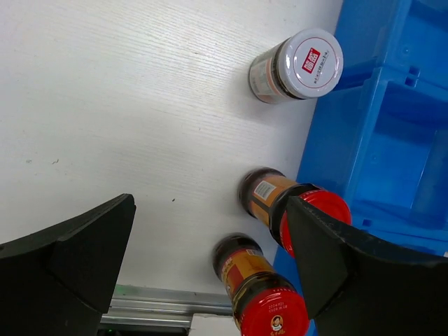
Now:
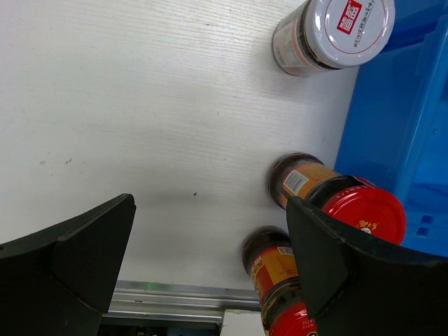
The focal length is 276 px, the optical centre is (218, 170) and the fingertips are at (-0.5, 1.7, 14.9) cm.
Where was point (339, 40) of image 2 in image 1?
[303, 77]
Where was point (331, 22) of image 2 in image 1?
[297, 63]
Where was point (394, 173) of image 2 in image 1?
[342, 186]
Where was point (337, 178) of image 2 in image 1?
[298, 185]
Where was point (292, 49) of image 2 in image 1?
[266, 80]
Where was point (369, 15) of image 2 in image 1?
[325, 61]
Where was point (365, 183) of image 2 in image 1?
[320, 188]
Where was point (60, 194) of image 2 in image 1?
[43, 194]
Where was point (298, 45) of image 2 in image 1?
[271, 77]
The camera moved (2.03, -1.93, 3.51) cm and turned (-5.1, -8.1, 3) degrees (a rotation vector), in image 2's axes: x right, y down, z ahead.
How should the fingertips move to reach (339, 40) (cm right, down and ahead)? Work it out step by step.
In image 1: (303, 77)
Lens distortion: small
Corrected for the turn = (303, 77) rotated by (5.1, 8.1, -3) degrees = (346, 37)
Parallax in x = 346 - 339 = 7 px, too small to triangulate
Estimated depth ≈ 19.1 cm
Right of the camera ≈ 8.5 cm
Down from the camera ≈ -9.1 cm
From the fingertips = (right, down, depth) - fingertips = (8.5, -9.1, 19.1) - (-0.5, 1.7, 14.9) = (9.0, -10.8, 4.2) cm
If I closed now, would that point be between the fingertips? no
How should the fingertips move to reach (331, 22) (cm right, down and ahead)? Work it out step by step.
In image 1: (297, 63)
Lens distortion: small
Corrected for the turn = (297, 63) rotated by (5.1, 8.1, -3) degrees = (339, 21)
Parallax in x = 339 - 331 = 8 px, too small to triangulate
Estimated depth ≈ 18.8 cm
Right of the camera ≈ 7.8 cm
Down from the camera ≈ -10.2 cm
From the fingertips = (right, down, depth) - fingertips = (7.8, -10.2, 18.8) - (-0.5, 1.7, 14.9) = (8.3, -11.9, 3.9) cm
If I closed now, would that point be between the fingertips? no
